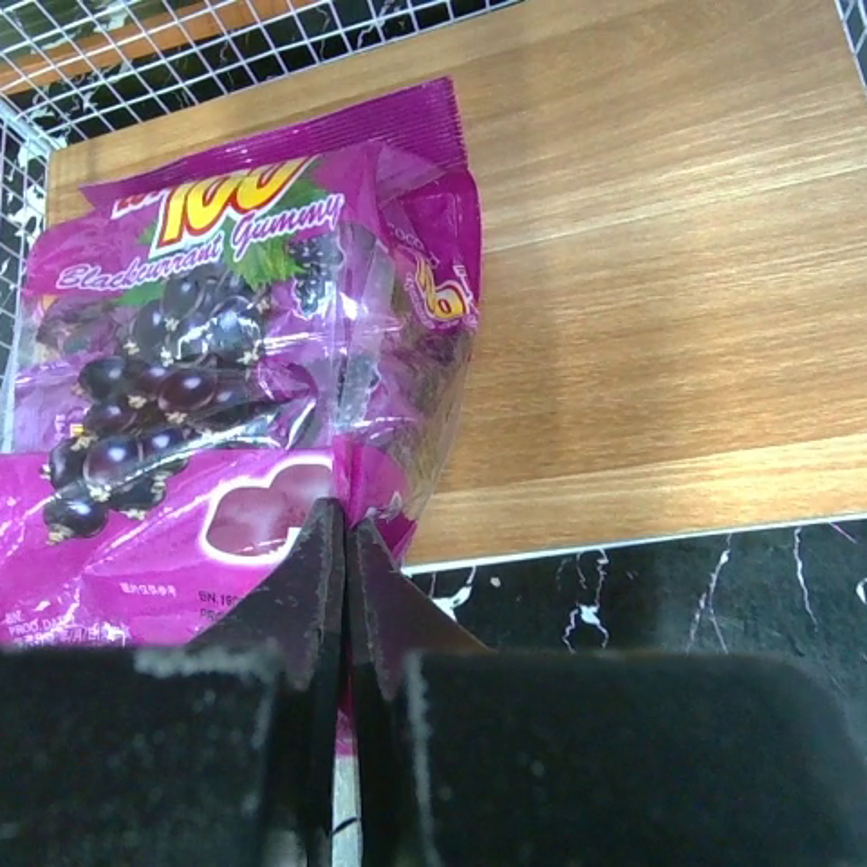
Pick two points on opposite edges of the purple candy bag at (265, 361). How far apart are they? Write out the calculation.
Physical size ≈ 12.1 cm
Edge pixels: (26, 361), (466, 361)
Size in the image = 466 - 26 = 440 px
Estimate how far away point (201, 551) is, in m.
0.165
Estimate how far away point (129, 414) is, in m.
0.177
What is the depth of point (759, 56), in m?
0.216
